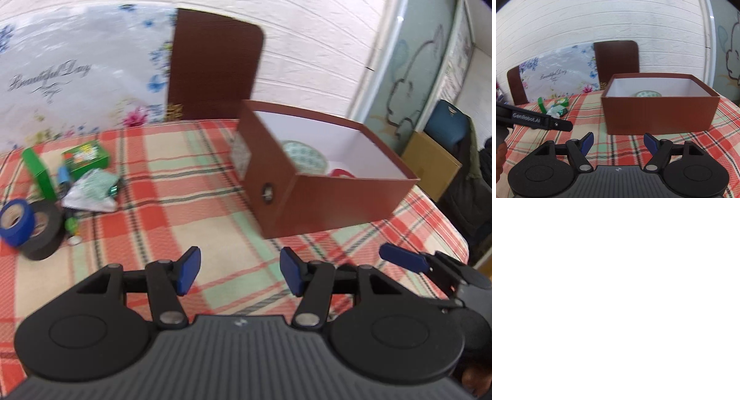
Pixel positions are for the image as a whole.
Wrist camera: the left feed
The black tape roll at <43, 234> lies at roughly 17.8 cm from the camera.
The plaid-covered bench at <191, 172> lies at roughly 33.8 cm from the camera.
The round patterned tin at <303, 157> lies at roughly 41.0 cm from the camera.
The open brown box at <323, 203> lies at roughly 26.0 cm from the camera.
The crumpled wrapper at <92, 191> lies at roughly 22.4 cm from the camera.
